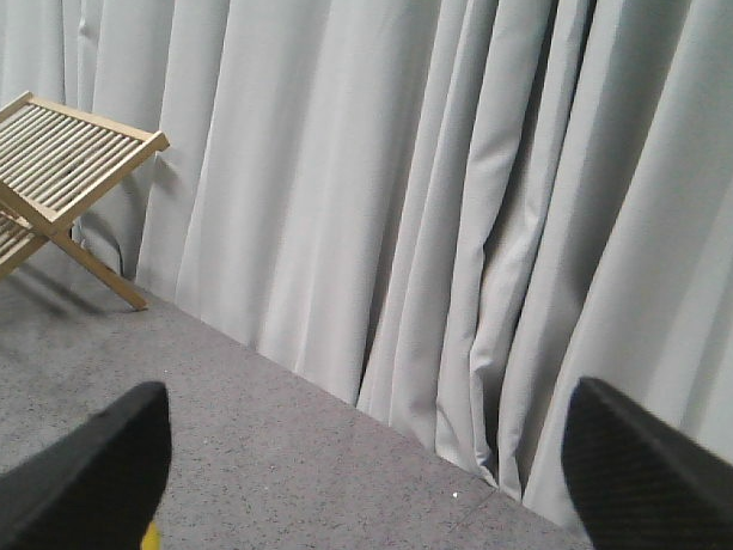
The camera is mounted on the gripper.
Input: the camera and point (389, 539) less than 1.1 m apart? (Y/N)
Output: Y
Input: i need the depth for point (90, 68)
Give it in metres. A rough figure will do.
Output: About 1.00 m
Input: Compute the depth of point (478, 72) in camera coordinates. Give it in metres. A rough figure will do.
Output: About 0.60 m
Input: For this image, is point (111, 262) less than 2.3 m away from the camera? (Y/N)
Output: Y
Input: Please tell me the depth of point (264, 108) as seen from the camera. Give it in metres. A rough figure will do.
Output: About 0.80 m
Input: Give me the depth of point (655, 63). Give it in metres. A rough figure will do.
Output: About 0.53 m
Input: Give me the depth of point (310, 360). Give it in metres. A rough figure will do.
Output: About 0.80 m
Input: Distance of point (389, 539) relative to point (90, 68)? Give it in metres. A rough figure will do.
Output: About 0.89 m
